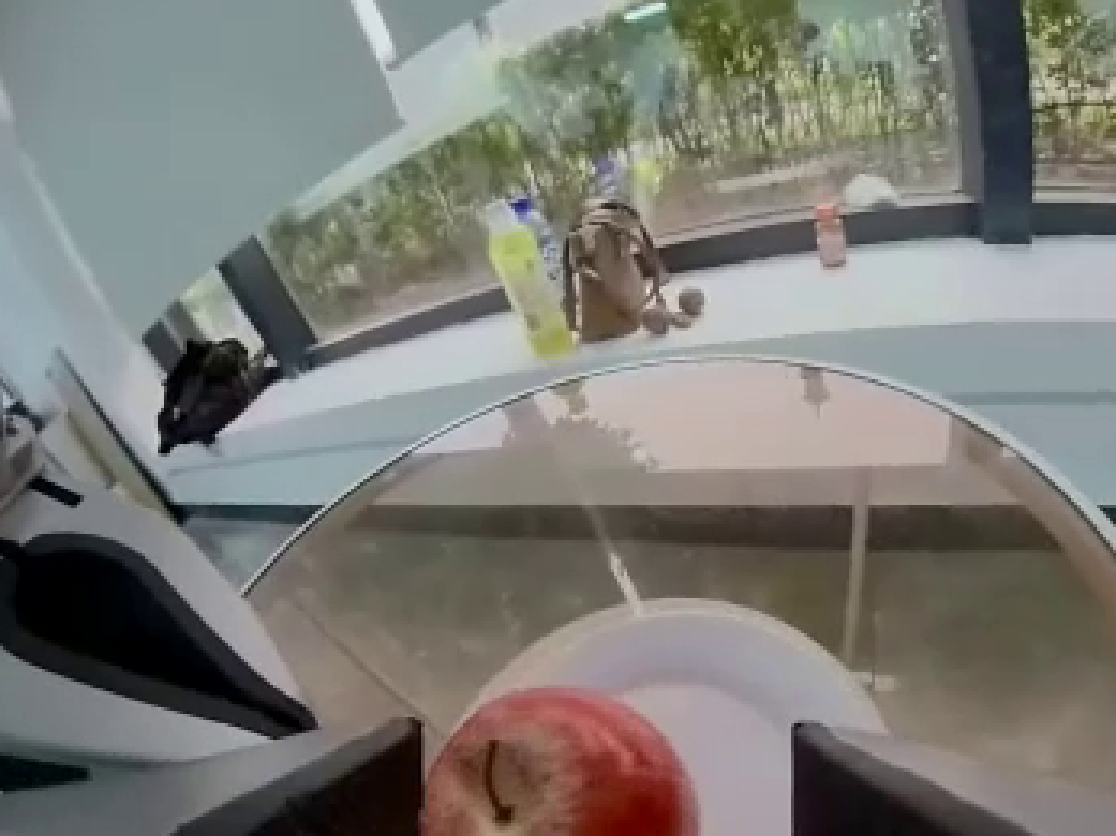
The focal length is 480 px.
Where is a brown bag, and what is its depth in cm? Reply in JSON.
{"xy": [606, 265], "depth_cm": 64.8}
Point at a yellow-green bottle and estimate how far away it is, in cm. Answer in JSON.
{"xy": [525, 271], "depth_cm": 66.5}
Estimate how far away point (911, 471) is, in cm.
27.0
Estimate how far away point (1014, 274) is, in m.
0.493
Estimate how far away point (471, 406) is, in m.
0.828
